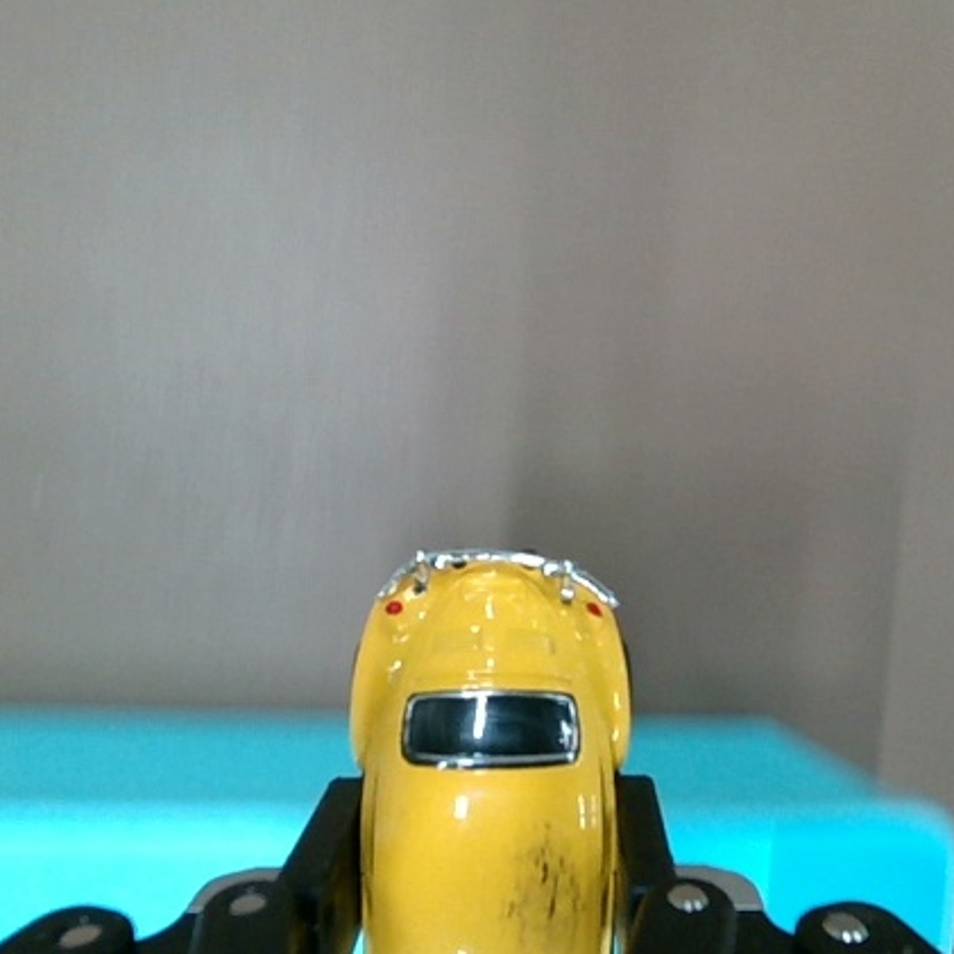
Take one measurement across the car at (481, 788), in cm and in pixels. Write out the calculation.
True size: about 3.7 cm
Opposite edges: (363, 788), (612, 788)
Size in pixels = 612 - 363 = 249 px
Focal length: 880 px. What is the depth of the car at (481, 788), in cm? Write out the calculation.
Distance = focal length * true size / size in pixels = 880 * 3.7 / 249 = 13.1 cm
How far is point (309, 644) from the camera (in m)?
0.298
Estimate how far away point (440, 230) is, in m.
0.294
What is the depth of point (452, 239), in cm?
29.5
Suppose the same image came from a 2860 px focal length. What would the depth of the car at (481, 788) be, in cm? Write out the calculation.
Distance = focal length * true size / size in pixels = 2860 * 3.7 / 249 = 42.5 cm
